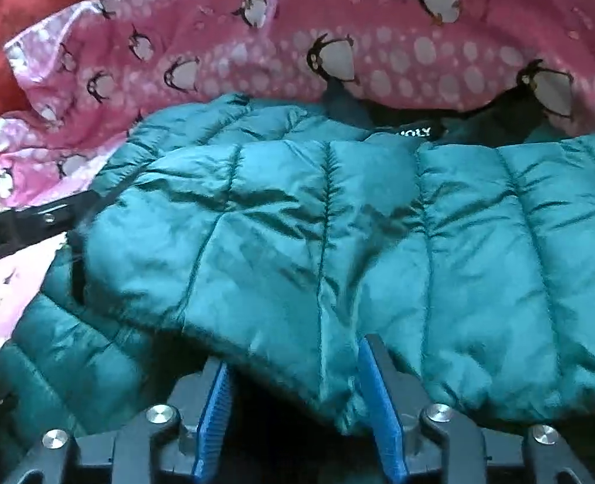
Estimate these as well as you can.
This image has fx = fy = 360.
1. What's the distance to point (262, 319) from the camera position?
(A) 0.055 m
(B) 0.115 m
B
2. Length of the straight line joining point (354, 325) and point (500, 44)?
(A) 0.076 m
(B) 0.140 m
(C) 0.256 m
C
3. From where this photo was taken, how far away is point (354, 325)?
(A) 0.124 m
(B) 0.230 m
A
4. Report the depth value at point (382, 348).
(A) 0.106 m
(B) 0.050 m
A
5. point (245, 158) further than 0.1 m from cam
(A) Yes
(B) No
A
